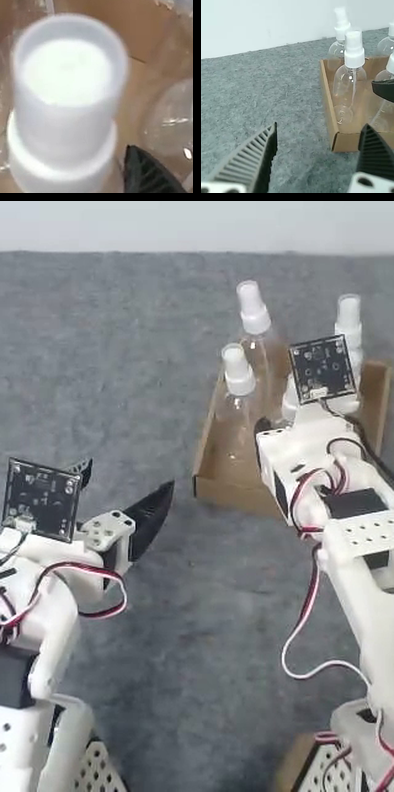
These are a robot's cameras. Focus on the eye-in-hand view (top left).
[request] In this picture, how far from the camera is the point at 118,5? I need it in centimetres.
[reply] 27.4 centimetres.
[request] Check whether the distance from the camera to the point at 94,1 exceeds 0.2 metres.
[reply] Yes.
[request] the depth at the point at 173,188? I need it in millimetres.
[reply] 117 millimetres.
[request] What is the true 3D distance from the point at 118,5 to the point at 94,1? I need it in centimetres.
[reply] 1.6 centimetres.
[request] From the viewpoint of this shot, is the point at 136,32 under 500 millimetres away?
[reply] Yes.
